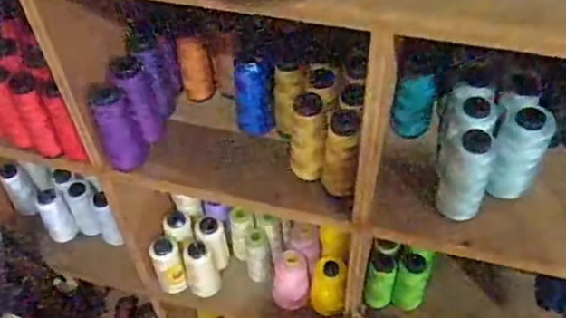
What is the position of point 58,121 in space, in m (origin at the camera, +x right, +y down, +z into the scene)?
(-0.278, -0.045, 0.723)

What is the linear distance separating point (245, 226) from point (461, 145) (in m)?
0.43

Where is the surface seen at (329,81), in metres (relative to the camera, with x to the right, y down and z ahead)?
(0.054, -0.090, 0.700)

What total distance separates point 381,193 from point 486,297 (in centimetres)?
37.7

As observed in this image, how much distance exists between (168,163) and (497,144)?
0.41 metres

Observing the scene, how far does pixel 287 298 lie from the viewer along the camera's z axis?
37.19 inches

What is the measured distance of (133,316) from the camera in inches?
50.03

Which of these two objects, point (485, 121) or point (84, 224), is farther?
point (84, 224)

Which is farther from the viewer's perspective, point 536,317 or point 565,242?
point 536,317

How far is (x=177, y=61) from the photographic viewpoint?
78.4cm

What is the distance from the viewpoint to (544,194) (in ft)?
2.27

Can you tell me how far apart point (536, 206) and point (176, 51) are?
19.17 inches

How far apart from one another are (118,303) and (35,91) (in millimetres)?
708

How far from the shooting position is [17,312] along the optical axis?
2.939 ft

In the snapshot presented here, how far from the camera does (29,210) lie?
3.465 ft

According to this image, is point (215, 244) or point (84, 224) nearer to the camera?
point (215, 244)

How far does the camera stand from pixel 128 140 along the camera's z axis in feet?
2.40

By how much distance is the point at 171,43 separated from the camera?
767 mm

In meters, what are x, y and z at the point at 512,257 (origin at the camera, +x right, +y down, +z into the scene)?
(0.264, 0.114, 0.673)

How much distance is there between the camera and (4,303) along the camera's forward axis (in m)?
0.88

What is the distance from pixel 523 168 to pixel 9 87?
604mm

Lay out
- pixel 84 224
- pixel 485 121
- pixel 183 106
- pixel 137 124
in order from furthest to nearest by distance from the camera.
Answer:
pixel 84 224 > pixel 183 106 > pixel 137 124 > pixel 485 121

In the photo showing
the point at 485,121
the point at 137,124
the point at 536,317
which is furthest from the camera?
the point at 536,317
